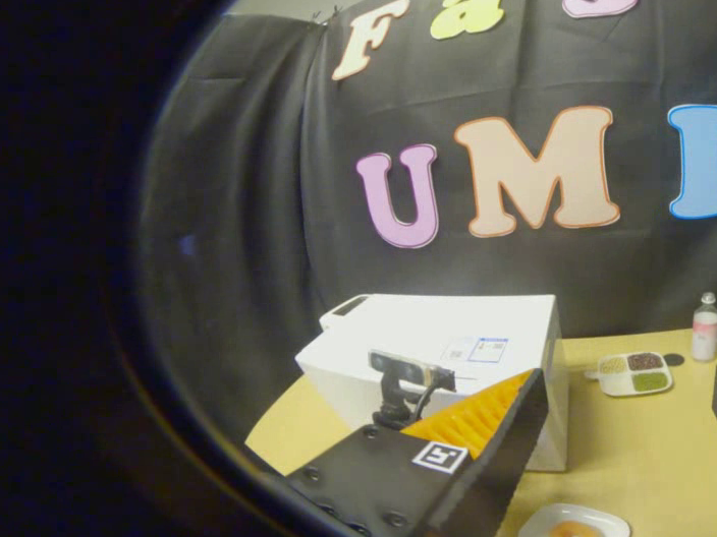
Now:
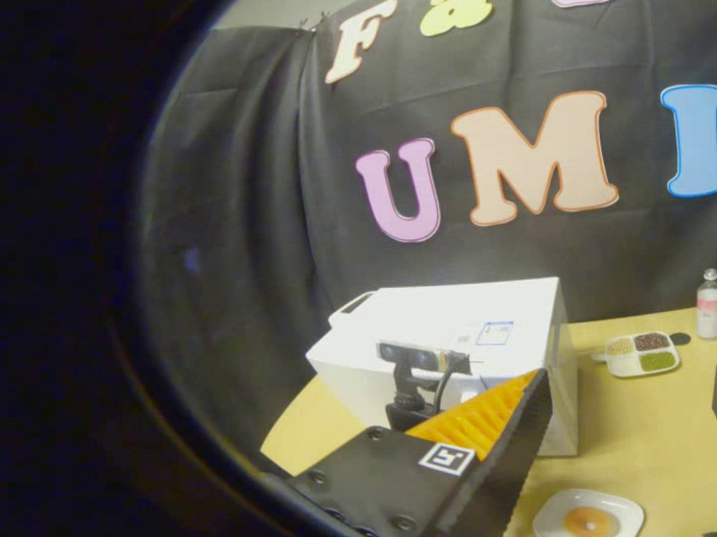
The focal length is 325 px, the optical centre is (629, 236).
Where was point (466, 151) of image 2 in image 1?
[469, 160]
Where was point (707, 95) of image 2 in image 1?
[714, 115]
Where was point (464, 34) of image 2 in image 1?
[474, 39]
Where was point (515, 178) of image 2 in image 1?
[516, 191]
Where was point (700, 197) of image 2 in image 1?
[701, 220]
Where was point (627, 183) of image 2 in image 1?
[629, 202]
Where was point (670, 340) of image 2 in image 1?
[664, 360]
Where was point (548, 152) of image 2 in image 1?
[551, 166]
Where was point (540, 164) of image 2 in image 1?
[542, 178]
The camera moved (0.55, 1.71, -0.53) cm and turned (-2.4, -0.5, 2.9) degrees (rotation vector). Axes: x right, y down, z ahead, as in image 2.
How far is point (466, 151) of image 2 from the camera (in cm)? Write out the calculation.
Same point in image 1: (469, 160)
Lens distortion: too large to triangulate
Depth by eye ≈ 65.3 cm
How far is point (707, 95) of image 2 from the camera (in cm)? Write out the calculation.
Same point in image 1: (714, 115)
Lens distortion: too large to triangulate
Depth by eye ≈ 64.6 cm
